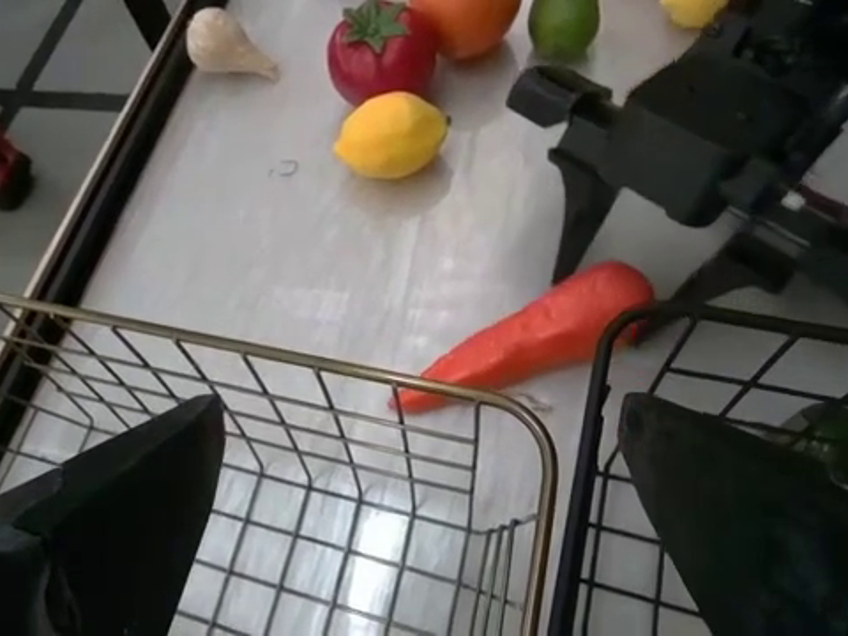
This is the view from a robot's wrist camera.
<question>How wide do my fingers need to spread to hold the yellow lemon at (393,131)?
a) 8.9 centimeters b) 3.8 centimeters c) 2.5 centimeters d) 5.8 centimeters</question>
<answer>d)</answer>
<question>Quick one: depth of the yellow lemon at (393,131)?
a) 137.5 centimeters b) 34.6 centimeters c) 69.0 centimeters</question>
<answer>b)</answer>
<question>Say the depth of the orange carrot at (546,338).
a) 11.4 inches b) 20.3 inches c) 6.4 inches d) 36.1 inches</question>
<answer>a)</answer>
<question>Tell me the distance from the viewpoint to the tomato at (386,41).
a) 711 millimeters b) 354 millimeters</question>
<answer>b)</answer>
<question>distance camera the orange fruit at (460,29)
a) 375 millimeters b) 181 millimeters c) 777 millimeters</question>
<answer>a)</answer>
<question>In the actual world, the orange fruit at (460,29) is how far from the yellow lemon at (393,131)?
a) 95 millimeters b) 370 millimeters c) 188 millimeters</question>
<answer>a)</answer>
